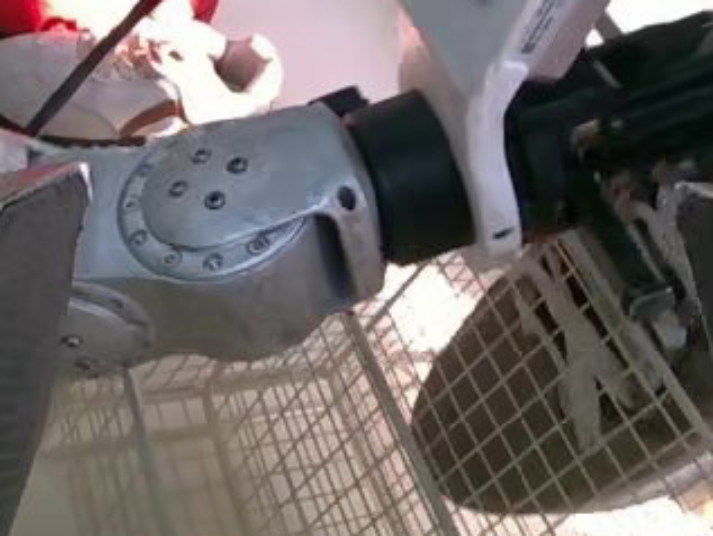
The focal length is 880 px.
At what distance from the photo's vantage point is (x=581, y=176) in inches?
9.47

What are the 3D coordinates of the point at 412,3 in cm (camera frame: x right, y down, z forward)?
(1.4, -6.5, 21.2)

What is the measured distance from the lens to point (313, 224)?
223mm

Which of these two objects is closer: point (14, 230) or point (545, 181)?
point (14, 230)

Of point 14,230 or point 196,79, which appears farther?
point 196,79

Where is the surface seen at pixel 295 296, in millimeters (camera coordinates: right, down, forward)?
(-16, 7, 233)

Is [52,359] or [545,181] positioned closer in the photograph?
[52,359]

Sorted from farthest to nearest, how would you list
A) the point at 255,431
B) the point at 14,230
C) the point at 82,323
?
the point at 255,431 → the point at 82,323 → the point at 14,230

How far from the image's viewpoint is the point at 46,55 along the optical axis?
1.464 feet

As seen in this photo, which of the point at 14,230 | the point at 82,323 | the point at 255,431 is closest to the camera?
the point at 14,230

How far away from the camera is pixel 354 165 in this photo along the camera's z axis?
225 millimetres

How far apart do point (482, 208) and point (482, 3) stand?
55 mm

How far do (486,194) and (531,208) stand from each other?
0.021 m

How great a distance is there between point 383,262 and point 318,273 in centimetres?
1.9

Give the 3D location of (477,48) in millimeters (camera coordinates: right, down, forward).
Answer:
(27, -50, 197)

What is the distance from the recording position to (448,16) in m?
0.202

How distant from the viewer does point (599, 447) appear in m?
0.299

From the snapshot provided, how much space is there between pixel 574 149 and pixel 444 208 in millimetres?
39

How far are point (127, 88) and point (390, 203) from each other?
27.0 centimetres

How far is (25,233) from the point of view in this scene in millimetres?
82

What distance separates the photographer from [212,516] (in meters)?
0.371

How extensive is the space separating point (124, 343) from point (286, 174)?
0.218 ft

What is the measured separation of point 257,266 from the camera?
0.725 ft
